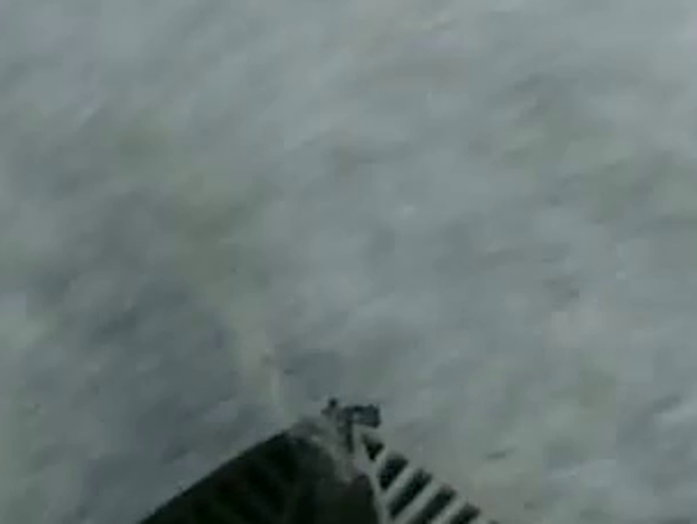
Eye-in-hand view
Question: Of the point at (460,428) and the point at (437,204), which has the smaller depth? Answer in JSON.
Answer: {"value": "point at (460,428)"}

Question: Which of these is closer to the viewer: the point at (121,303) or the point at (169,38)? Answer in JSON.
Answer: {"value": "point at (121,303)"}

Question: Give an estimate of the distance between the point at (345,148) and the point at (121,303). I need it in centimeters. Answer in JSON.
Answer: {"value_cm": 6.7}

Question: Estimate the distance that separates the point at (460,428) and the point at (169,38). I need it in centimeters. Answer in JSON.
Answer: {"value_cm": 14.6}

